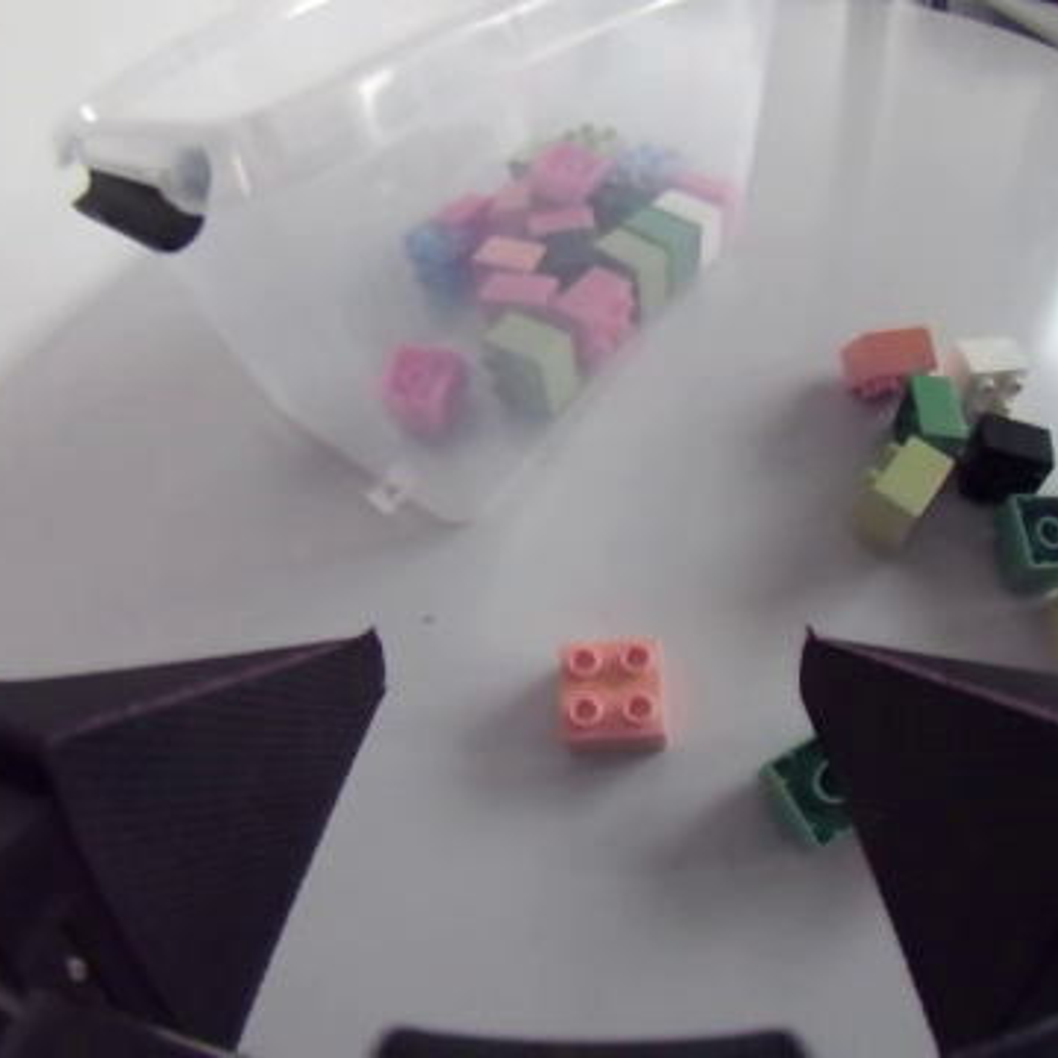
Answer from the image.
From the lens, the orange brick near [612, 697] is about 0.191 meters away.
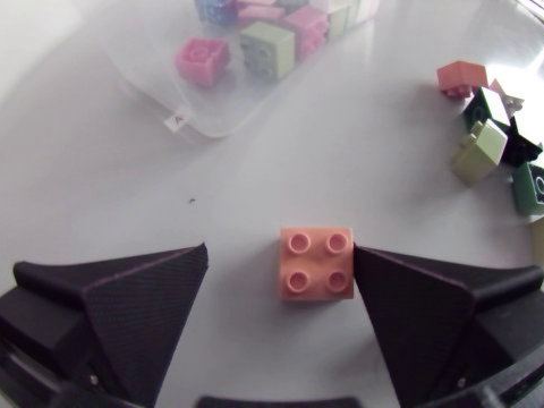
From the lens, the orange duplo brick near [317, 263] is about 0.101 meters away.
